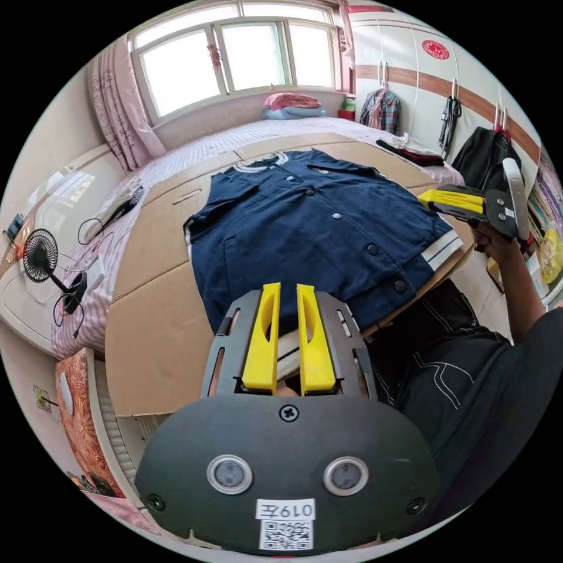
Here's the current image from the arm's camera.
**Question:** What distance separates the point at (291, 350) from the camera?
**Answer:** 244 mm.

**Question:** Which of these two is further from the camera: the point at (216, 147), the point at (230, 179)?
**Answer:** The point at (216, 147).

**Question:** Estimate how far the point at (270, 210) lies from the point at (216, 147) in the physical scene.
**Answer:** 1393 mm.

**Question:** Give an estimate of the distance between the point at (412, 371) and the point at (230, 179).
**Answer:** 838 mm.

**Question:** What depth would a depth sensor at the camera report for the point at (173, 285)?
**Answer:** 341 mm.

